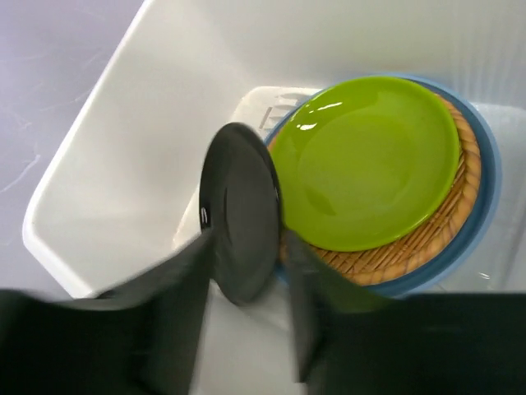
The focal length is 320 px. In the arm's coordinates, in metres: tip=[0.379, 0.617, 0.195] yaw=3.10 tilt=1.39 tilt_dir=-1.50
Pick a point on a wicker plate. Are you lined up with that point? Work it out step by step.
Wicker plate: at (382, 263)
Spot straight below the gripper: (327, 284)
Gap right in the picture ≈ 0.041 m
Gap up in the picture ≈ 0.009 m
Picture right, in the arm's axes = (cos(yaw), sin(yaw)) = (cos(3.10), sin(3.10)) = (-0.999, 0.042)
Picture up, in the arm's axes = (-sin(yaw), cos(yaw)) = (-0.042, -0.999)
Move = gap right × picture right + gap up × picture up = 0.041 × (-0.999, 0.042) + 0.009 × (-0.042, -0.999) = (-0.041, -0.007) m
Goal = tip + move = (0.379, 0.617) + (-0.041, -0.007) = (0.338, 0.610) m
Distance to move = √((-0.041)² + (-0.007)²) = 0.042 m
Lined up (within 0.02 m)? 0.042 ≥ 0.02, so no
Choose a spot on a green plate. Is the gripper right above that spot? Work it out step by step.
Green plate: at (366, 155)
Spot straight below the gripper: (327, 284)
Gap right in the picture ≈ 0.041 m
Gap up in the picture ≈ 0.098 m
Picture right, in the arm's axes = (cos(yaw), sin(yaw)) = (cos(3.10), sin(3.10)) = (-0.999, 0.042)
Picture up, in the arm's axes = (-sin(yaw), cos(yaw)) = (-0.042, -0.999)
Move = gap right × picture right + gap up × picture up = 0.041 × (-0.999, 0.042) + 0.098 × (-0.042, -0.999) = (-0.045, -0.096) m
Goal = tip + move = (0.379, 0.617) + (-0.045, -0.096) = (0.334, 0.521) m
Distance to move = √((-0.045)² + (-0.096)²) = 0.106 m
Lined up (within 0.02 m)? 0.106 ≥ 0.02, so no
